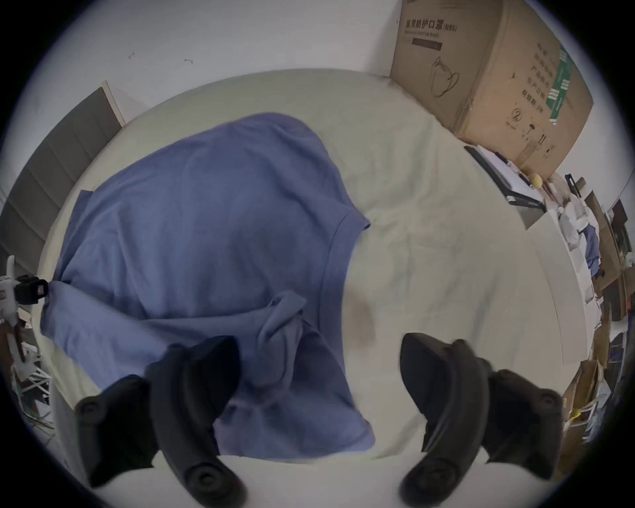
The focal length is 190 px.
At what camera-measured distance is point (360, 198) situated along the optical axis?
7.27 inches

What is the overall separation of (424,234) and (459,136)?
1.182 ft

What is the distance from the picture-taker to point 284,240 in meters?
0.213

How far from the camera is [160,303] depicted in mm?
175

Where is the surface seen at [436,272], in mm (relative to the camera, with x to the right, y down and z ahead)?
(111, 17, 152)

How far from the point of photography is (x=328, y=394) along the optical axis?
0.456ft

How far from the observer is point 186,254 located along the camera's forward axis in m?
0.200

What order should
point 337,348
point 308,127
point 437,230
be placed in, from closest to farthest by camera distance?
point 337,348 < point 437,230 < point 308,127

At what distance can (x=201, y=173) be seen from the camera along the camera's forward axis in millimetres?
242

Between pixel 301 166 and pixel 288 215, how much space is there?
8.7cm

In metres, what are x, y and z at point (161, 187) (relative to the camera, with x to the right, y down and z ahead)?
(-0.266, -0.114, 0.235)

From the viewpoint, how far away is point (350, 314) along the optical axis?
13.7 centimetres

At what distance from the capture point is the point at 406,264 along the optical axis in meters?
0.155

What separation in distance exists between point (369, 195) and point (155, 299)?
0.286 meters

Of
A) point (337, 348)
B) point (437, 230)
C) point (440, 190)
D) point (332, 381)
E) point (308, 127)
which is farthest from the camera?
point (308, 127)

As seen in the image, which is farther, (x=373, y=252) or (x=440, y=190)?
(x=440, y=190)

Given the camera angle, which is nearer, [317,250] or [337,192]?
[337,192]

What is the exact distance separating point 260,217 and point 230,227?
0.040 metres

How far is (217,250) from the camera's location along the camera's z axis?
0.205m

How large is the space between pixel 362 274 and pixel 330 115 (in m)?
0.287

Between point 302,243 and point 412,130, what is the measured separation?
0.296m

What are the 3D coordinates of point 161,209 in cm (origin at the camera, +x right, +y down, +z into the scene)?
(-24.1, -7.0, 22.1)

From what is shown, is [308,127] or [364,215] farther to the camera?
[308,127]
